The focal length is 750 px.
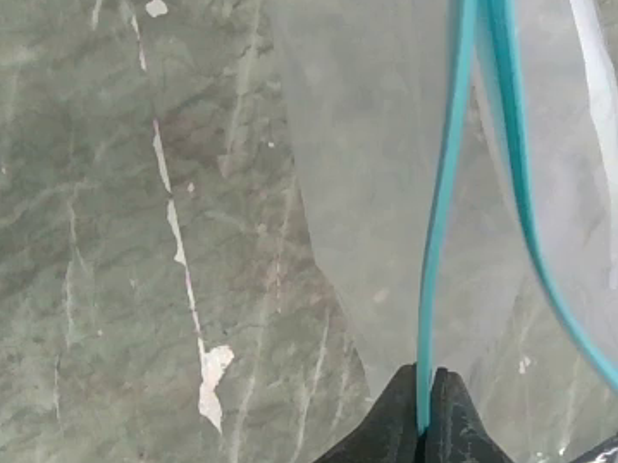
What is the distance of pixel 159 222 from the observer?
275 millimetres

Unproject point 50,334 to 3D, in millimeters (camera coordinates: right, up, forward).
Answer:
(-81, -34, 257)

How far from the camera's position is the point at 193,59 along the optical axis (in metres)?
0.280

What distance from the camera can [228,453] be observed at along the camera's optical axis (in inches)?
11.45

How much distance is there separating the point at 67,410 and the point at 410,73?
0.193 metres

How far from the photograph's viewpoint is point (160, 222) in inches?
10.84

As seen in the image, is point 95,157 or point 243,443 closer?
point 95,157

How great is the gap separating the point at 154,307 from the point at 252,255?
0.136 ft

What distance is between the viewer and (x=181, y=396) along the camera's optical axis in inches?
11.04

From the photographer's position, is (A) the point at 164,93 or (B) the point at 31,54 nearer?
(B) the point at 31,54

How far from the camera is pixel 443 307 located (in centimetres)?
34.8

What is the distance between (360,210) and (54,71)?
0.125 metres

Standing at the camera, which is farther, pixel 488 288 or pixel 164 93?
pixel 488 288

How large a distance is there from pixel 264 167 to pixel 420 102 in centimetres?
8.5

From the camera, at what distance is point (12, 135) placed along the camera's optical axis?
0.251 meters

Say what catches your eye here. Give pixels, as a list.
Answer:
- teal zipper (443, 224)

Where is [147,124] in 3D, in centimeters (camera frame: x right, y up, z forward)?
(-5.3, 3.5, 27.2)

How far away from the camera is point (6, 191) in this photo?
0.250 metres
